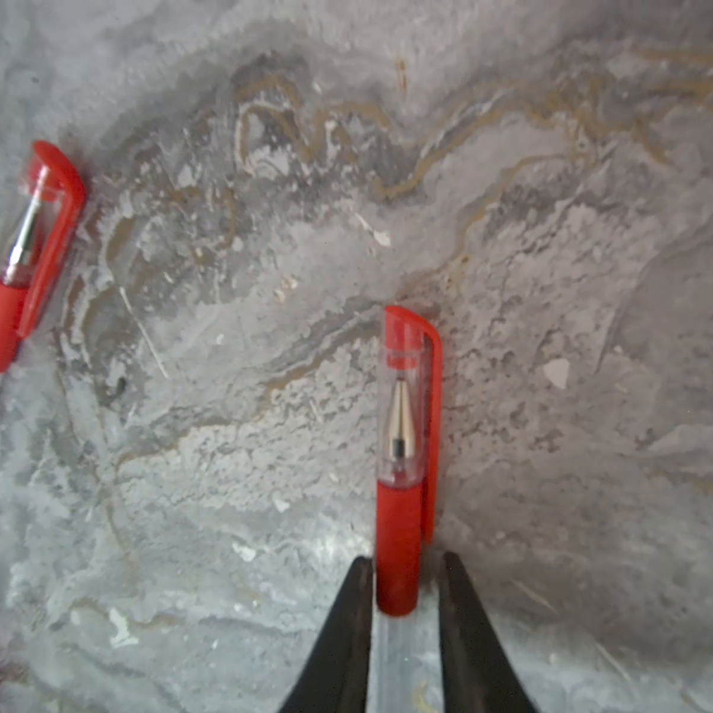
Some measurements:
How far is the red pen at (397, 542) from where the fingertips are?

12 millimetres

